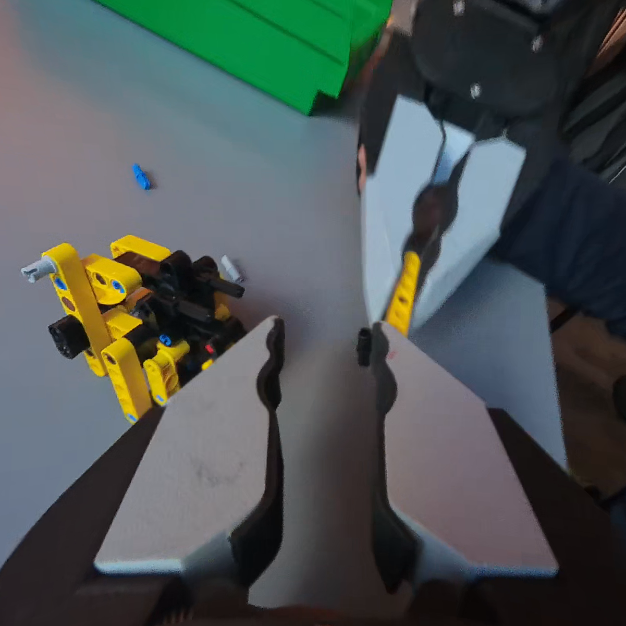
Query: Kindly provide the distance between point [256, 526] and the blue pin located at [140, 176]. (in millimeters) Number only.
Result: 237
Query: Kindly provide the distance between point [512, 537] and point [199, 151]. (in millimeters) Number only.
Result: 298
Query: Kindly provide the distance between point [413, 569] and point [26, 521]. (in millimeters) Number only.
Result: 131
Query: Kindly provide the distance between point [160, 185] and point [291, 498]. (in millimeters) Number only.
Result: 197
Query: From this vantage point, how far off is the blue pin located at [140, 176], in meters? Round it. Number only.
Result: 0.26
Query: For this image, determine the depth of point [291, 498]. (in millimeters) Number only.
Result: 165
